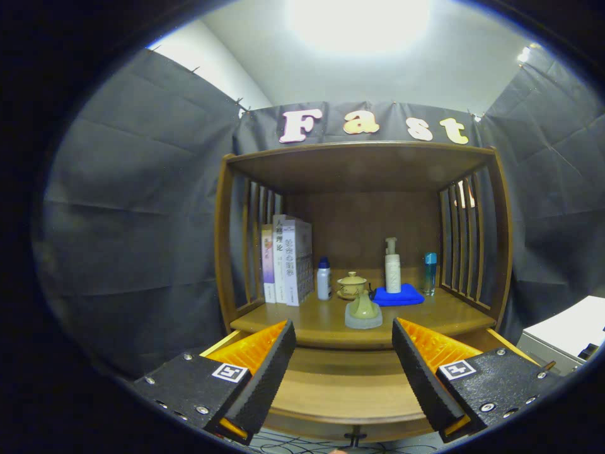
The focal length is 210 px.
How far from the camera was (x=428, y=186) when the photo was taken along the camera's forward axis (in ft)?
1.713

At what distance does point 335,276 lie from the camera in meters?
0.653

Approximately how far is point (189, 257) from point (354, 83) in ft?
8.943

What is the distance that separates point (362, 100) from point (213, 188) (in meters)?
1.222

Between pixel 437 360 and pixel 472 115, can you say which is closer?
pixel 437 360

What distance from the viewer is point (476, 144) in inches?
36.55

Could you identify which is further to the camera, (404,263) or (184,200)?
(184,200)

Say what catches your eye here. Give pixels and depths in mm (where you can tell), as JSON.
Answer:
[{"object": "teal bottle", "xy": [430, 272], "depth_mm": 484}, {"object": "books", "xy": [287, 262], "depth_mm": 503}, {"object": "pump bottle", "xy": [392, 268], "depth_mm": 523}, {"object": "white bottle", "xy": [322, 279], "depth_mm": 533}, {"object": "knob", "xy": [355, 435]}, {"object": "blue cloth", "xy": [401, 298], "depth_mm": 441}]

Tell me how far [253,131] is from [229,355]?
1.521 metres

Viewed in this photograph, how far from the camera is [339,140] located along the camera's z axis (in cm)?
115.7

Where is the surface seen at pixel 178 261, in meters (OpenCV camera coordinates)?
(-0.600, 0.176, 0.837)

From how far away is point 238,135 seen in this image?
127.5 cm

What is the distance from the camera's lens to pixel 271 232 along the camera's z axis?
1.757 feet

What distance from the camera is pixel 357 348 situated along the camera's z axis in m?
0.280

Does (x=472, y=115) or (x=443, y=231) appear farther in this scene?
(x=472, y=115)

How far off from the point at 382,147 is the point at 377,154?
0.031 m

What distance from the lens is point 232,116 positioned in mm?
1307

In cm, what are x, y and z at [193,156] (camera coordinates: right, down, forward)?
(-63.7, -45.0, 98.6)
